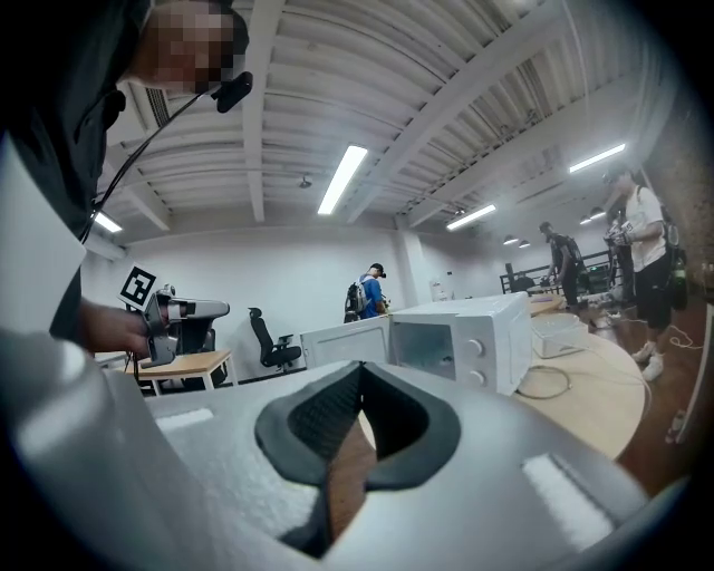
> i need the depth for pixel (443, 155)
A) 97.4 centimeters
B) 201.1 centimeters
B) 201.1 centimeters
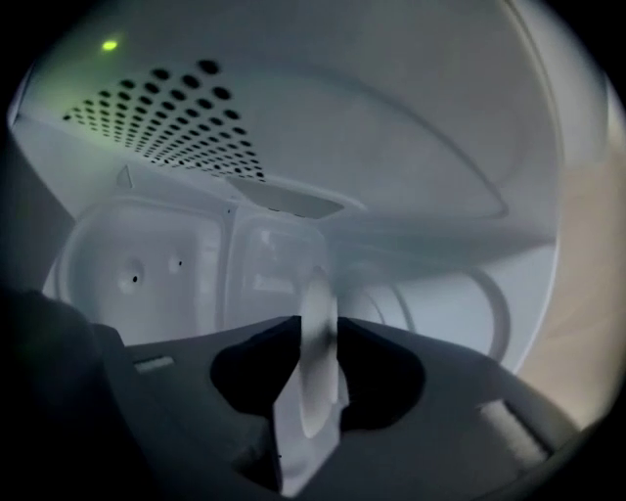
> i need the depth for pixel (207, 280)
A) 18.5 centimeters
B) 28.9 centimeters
A) 18.5 centimeters
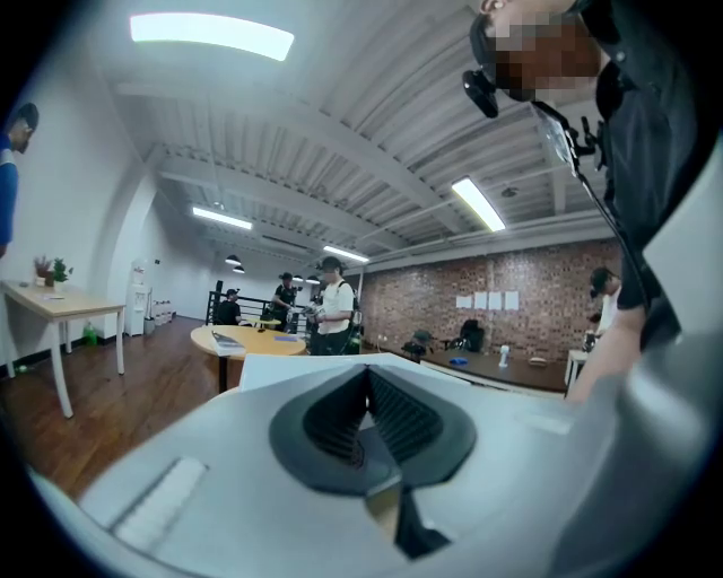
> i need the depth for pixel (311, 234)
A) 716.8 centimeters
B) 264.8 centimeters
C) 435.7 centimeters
C) 435.7 centimeters
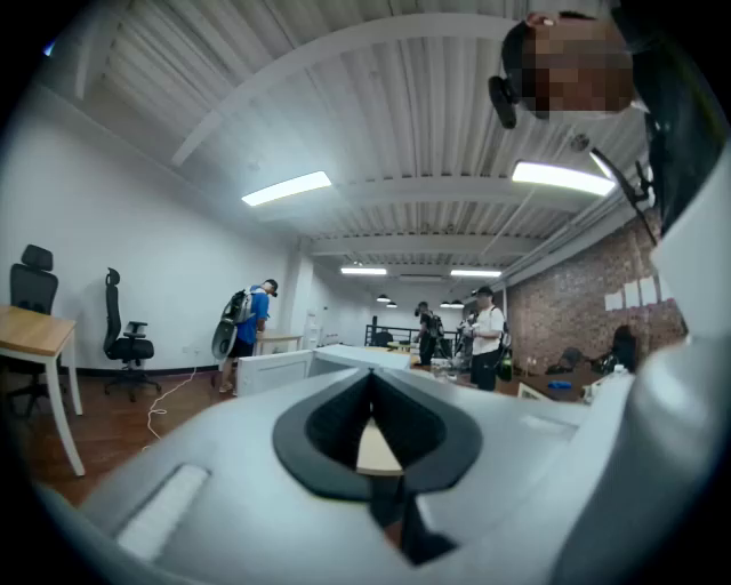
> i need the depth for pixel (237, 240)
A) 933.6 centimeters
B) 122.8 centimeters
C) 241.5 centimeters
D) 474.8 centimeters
C) 241.5 centimeters
